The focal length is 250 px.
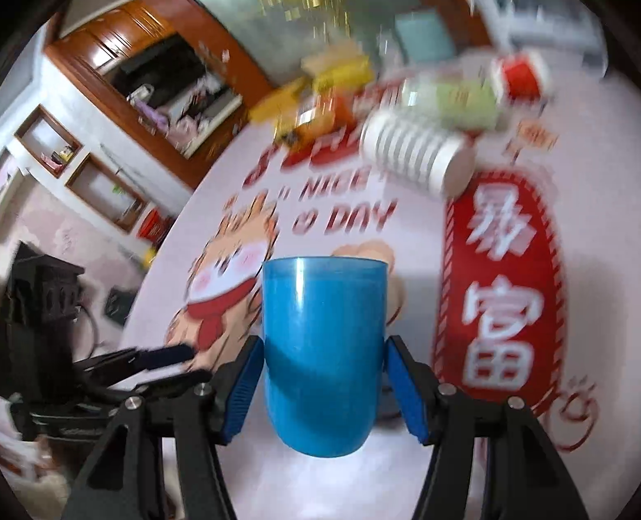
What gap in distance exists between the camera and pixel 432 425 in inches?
2.38

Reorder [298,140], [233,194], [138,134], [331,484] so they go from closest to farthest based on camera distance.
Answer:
[331,484] < [298,140] < [233,194] < [138,134]

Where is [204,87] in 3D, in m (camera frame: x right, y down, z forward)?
(-0.860, -1.302, 1.405)

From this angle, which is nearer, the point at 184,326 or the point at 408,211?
the point at 408,211

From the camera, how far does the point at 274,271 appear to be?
11.3cm

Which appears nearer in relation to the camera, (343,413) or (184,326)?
(343,413)

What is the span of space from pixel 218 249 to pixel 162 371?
0.674 ft

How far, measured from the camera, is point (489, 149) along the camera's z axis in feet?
0.652

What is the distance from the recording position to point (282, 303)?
0.357ft

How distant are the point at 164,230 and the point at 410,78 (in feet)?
4.597

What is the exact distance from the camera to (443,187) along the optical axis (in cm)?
17.1

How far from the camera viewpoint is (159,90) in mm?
1375

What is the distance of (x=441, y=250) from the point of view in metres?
0.177

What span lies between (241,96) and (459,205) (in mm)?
871

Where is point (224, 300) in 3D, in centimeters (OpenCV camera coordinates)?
(-11.6, 4.7, 28.4)

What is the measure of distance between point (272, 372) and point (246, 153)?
557 mm

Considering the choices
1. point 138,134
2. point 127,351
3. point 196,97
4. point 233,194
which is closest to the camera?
point 127,351

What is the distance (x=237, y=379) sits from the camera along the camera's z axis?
82mm

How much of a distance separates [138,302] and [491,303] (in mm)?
649

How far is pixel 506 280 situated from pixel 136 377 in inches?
20.34

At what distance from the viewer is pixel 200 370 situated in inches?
5.17

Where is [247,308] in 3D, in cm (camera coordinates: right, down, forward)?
(-7.7, 5.1, 25.4)

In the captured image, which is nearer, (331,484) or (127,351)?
(331,484)
